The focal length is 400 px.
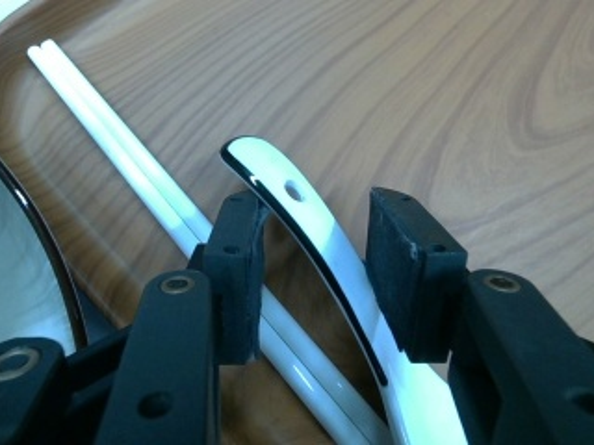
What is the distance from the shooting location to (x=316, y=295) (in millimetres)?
115

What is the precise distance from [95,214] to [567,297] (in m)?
0.143

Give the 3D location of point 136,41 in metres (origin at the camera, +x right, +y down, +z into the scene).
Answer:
(-0.049, -0.055, 0.121)

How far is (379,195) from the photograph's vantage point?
9.6cm

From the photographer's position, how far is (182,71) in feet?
0.396

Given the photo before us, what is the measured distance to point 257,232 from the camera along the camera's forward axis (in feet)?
0.277

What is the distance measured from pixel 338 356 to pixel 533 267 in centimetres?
6.7

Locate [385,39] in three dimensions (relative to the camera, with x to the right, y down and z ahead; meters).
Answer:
(0.028, -0.059, 0.130)

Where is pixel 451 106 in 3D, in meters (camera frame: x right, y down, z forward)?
(0.049, -0.037, 0.129)

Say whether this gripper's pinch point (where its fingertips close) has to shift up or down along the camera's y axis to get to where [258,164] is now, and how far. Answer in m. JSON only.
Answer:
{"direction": "up", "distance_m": 0.021}

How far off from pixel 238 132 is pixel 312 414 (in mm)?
83

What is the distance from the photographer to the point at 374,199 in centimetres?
9.7

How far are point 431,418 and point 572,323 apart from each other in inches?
2.47

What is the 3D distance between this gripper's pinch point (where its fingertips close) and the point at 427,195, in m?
0.037

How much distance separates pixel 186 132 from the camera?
0.118 metres

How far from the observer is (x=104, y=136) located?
0.373 ft

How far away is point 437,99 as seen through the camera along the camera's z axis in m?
0.129

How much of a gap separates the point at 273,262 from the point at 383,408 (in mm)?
51

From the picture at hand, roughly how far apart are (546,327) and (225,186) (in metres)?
0.085

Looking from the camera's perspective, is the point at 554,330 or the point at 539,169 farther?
the point at 539,169

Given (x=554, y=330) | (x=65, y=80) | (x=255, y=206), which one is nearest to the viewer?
(x=554, y=330)

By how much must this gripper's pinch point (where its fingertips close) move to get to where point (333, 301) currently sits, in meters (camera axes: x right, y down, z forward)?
(0.003, 0.015, 0.002)

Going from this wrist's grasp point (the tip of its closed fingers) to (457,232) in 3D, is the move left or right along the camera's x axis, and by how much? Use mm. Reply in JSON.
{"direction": "right", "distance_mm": 41}

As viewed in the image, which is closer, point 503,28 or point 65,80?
point 65,80

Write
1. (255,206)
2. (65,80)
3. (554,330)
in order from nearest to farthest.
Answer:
(554,330), (255,206), (65,80)

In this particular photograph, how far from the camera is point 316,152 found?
122 mm

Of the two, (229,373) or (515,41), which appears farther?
(515,41)
